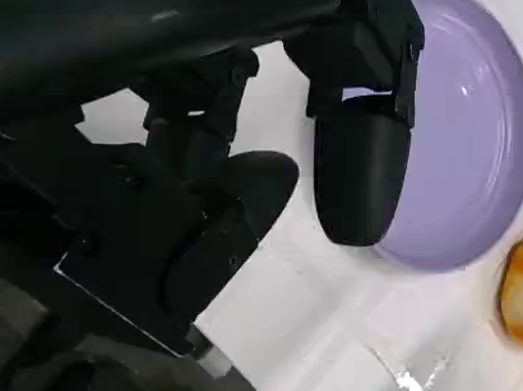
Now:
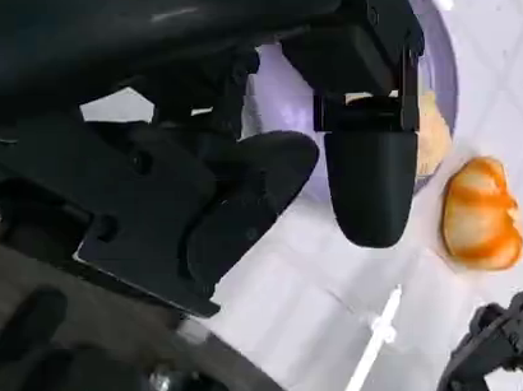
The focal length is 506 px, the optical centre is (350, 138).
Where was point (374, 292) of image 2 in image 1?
[420, 359]
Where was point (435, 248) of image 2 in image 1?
[491, 322]
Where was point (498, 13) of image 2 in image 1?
out of view
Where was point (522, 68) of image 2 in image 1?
out of view
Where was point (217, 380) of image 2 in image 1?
out of view
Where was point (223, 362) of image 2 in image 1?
out of view
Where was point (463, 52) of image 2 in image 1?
out of view
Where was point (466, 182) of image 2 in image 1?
out of view
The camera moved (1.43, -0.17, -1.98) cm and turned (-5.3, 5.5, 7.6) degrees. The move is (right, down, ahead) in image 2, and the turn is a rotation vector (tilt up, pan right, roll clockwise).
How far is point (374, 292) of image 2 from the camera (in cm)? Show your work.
Same point in image 1: (420, 359)
Lens distortion: small
With the camera's turn undone = (420, 359) rotated by (5.3, -5.5, -7.6) degrees = (394, 296)
Parallax in x = 394 − 374 = 20 px
Pixels from centre = 394 − 350 = 44 px
Depth = (focal length × move right − pixels from centre × move ahead) / parallax = (506 × 1.43 − 44 × (-1.98)) / 20 = (723.58 − (-87.12)) / 20 = 810.7 / 20 = 40.5 cm
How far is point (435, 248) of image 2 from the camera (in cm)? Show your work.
Same point in image 1: (491, 322)
Lens distortion: small
With the camera's turn undone = (491, 322) rotated by (5.3, -5.5, -7.6) degrees = (456, 251)
Parallax in x = 456 − 435 = 21 px
Pixels from centre = 456 − 350 = 106 px
Depth = (focal length × move right − pixels from centre × move ahead) / parallax = (506 × 1.43 − 106 × (-1.98)) / 21 = (723.58 − (-209.88)) / 21 = 933.46 / 21 = 44.5 cm
